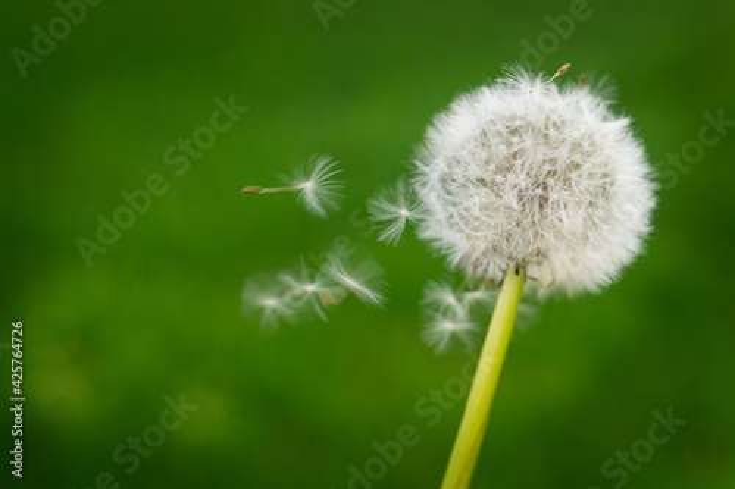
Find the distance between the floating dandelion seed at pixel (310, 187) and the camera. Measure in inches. 7.6 in
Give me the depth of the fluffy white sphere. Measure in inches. 7.1 in
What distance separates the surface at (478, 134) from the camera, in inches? 7.3 in
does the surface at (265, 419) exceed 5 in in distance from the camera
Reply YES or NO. YES
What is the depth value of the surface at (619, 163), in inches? 7.3 in
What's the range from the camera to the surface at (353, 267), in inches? 7.7 in
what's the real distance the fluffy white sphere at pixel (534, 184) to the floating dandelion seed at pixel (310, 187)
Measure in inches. 1.6 in
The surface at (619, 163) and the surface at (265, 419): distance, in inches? 5.5 in
